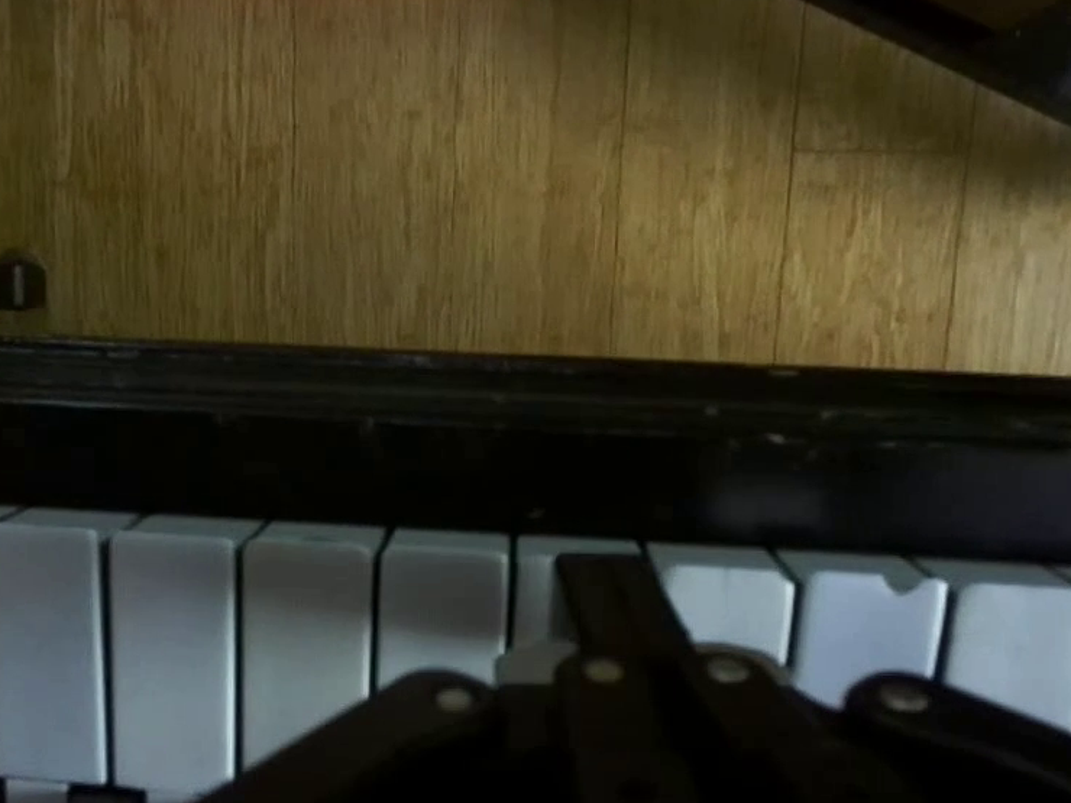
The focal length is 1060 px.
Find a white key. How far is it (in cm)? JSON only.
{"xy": [874, 601], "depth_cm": 17.2}
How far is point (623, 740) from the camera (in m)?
0.107
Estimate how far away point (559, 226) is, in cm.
87.8
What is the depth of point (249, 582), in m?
0.182
